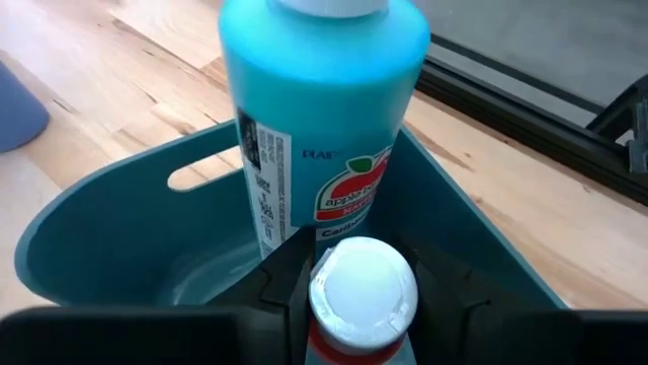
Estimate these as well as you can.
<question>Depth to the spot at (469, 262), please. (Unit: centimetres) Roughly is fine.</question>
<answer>13 cm from the camera.</answer>
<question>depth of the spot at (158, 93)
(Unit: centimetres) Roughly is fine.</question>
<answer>I'd say 25 cm.</answer>
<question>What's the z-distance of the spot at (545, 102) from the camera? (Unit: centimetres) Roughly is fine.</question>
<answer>144 cm.</answer>
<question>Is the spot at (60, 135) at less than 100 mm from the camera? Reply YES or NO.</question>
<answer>NO</answer>
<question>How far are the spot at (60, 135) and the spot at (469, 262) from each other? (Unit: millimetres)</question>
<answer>Roughly 271 mm in a straight line.</answer>
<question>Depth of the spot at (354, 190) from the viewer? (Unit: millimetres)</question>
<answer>Its depth is about 95 mm.</answer>
